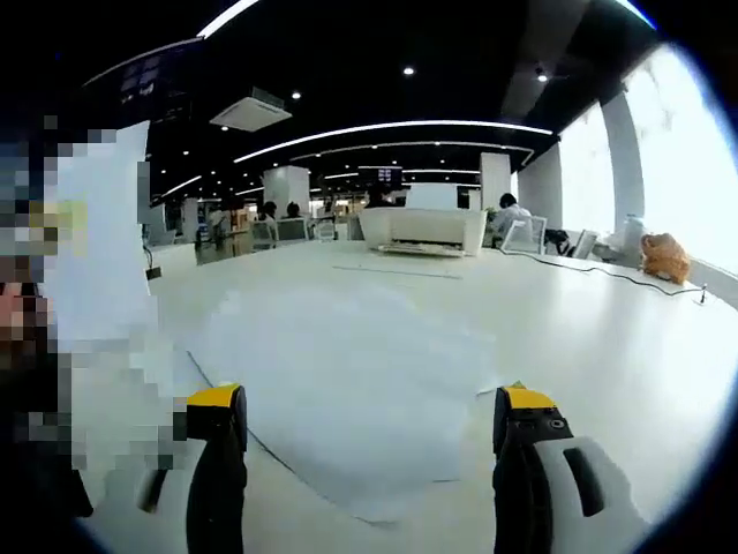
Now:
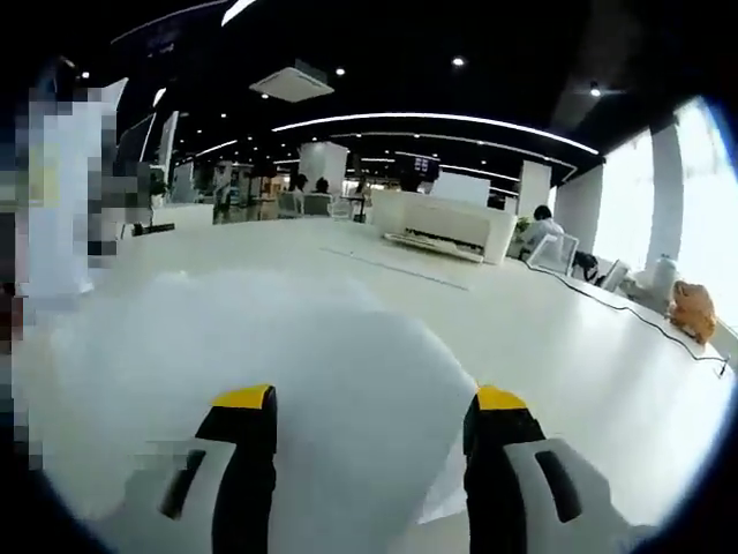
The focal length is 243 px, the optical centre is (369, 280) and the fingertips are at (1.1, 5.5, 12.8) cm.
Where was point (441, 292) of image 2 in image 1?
[441, 284]
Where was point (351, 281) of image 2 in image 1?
[364, 290]
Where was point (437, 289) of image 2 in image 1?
[437, 282]
